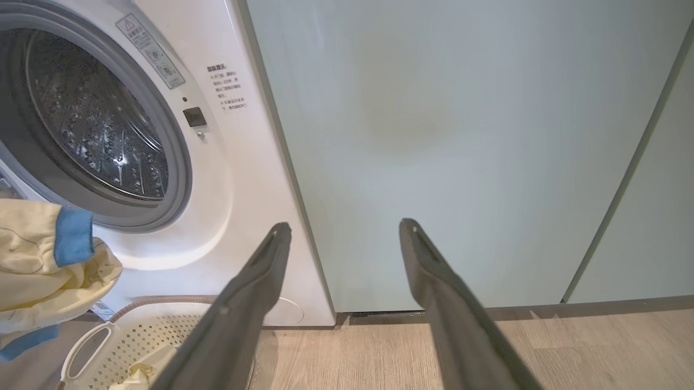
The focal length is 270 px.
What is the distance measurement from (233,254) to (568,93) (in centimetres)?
49.7

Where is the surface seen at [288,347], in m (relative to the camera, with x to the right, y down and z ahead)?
(-0.122, 0.323, 0.557)

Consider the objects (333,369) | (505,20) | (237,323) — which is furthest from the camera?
(333,369)

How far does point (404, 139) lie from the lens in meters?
0.304

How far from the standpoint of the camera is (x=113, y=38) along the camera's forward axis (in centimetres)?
27.4

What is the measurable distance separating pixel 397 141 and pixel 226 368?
0.926 ft

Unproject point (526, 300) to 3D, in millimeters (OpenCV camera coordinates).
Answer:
(326, 190, 467)

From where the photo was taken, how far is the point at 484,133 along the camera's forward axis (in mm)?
295

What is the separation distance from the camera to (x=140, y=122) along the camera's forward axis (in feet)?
1.289

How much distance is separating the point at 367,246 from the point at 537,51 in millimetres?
312

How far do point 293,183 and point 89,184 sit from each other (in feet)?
1.389

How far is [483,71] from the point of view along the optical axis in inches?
10.17

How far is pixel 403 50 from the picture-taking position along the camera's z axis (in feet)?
0.826

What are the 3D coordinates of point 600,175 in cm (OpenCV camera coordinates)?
(31.8, -2.6, 31.6)

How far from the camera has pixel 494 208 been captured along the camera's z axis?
35.4cm

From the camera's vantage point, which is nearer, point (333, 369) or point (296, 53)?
point (296, 53)

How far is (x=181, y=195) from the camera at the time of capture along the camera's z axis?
39.7cm

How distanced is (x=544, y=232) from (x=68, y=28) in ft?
2.140

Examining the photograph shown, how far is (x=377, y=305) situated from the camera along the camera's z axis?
1.634 ft

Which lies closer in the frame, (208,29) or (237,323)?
(237,323)

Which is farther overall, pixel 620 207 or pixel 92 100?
pixel 92 100

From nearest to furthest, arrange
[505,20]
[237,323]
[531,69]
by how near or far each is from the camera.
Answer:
[237,323]
[505,20]
[531,69]

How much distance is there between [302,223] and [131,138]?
31.6 cm
